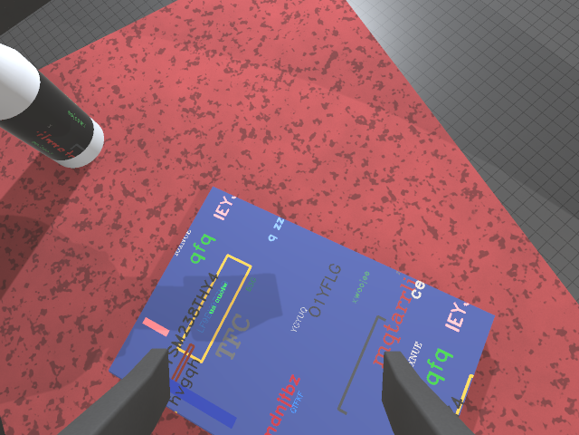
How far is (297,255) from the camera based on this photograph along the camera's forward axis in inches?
10.27

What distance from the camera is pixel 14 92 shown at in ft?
0.764

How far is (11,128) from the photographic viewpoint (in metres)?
0.254

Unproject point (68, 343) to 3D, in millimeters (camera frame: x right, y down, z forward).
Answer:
(-160, 90, 278)

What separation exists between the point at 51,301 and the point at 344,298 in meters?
0.217

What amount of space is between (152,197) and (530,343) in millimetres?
288

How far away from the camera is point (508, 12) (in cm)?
32.3

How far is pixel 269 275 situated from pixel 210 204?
2.64 inches

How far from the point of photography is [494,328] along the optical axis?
256 mm

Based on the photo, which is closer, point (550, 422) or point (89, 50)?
point (550, 422)

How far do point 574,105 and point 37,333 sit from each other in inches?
17.23

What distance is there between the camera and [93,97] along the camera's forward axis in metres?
0.335

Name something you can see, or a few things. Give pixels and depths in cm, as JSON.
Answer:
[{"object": "bottle", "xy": [44, 113], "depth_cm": 25.7}, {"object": "book", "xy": [294, 329], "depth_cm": 24.8}]

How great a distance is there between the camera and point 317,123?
309 mm

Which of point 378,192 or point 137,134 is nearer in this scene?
point 378,192

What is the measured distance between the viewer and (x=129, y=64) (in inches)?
13.43

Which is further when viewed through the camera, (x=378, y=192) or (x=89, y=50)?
(x=89, y=50)

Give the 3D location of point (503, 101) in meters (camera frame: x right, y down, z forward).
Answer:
(0.168, -0.090, 0.301)
